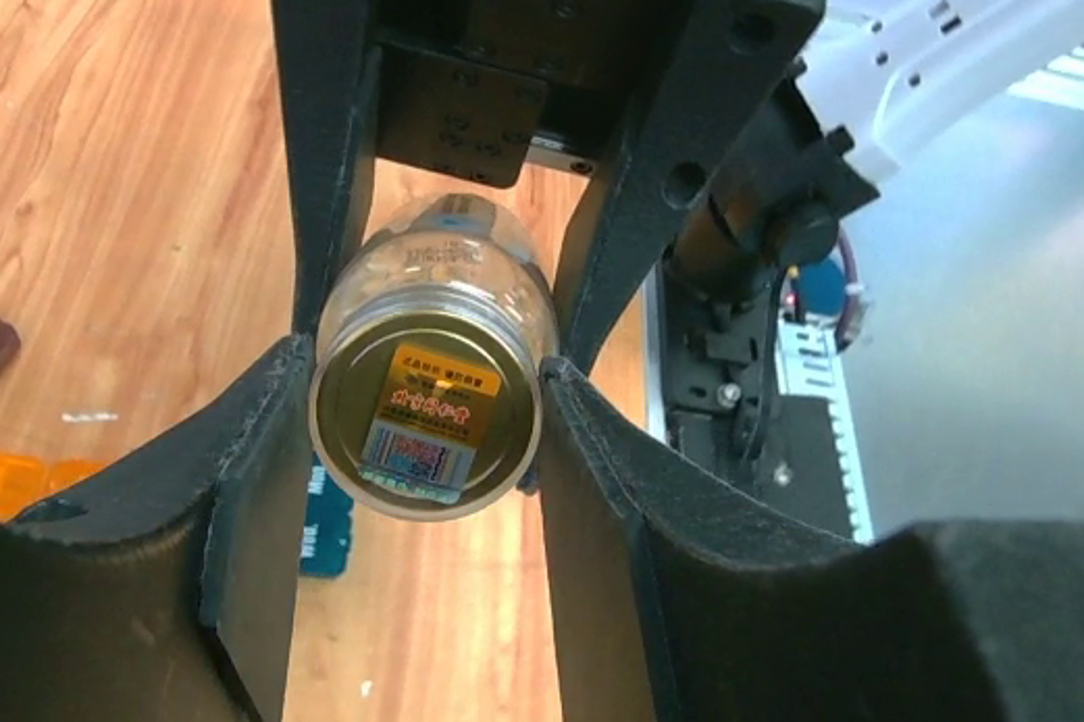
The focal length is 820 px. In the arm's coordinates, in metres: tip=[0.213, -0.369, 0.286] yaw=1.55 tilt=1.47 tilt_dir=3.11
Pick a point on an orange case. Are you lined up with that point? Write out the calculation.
Orange case: at (15, 481)
Where the gripper would land if lowered straight down: (429, 364)
Error right in the picture ≈ -0.156 m
Error up in the picture ≈ 0.049 m (measured in the arm's xy plane; from this camera angle, the point appears below the landing spot)
Picture right, in the arm's axes = (cos(yaw), sin(yaw)) = (cos(1.55), sin(1.55)) = (0.021, 1.000)
Picture up, in the arm's axes = (-sin(yaw), cos(yaw)) = (-1.000, 0.021)
Move = error right · picture right + error up · picture up = -0.156 · (0.021, 1.000) + 0.049 · (-1.000, 0.021) = (-0.052, -0.155) m
Goal = tip + move = (0.213, -0.369) + (-0.052, -0.155) = (0.161, -0.524) m
Distance to move = √((-0.052)² + (-0.155)²) = 0.163 m
Lined up (within 0.02 m)? 0.163 ≥ 0.02, so no
